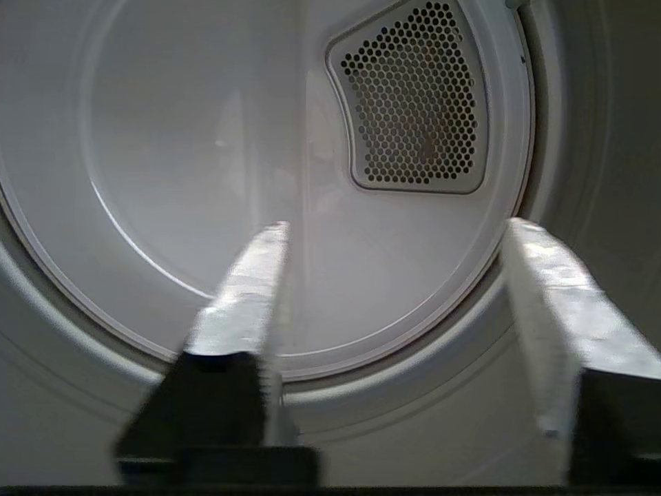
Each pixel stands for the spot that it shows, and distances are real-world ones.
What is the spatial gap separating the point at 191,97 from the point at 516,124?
36.7 centimetres

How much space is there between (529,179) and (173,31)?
431mm

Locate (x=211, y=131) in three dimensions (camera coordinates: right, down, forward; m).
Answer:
(-0.137, -0.136, 0.535)

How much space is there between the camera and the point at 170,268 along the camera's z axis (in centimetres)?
55.9

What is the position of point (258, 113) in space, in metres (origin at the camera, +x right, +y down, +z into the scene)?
(-0.081, -0.155, 0.527)

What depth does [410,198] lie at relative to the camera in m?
0.54

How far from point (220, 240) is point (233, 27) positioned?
241mm

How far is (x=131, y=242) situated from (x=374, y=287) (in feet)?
0.96

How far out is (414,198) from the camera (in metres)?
0.54

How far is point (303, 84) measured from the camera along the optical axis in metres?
0.52

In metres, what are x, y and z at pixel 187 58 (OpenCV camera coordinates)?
(-0.158, -0.212, 0.516)

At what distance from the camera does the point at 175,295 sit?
1.827ft

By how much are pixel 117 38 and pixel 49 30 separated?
0.214 ft

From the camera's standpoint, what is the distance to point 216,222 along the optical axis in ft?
1.82

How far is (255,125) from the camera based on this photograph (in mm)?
529

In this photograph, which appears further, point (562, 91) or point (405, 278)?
point (405, 278)

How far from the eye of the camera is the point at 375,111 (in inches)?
20.46

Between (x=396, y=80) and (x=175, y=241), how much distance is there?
32.1cm

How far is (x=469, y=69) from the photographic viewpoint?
490 mm
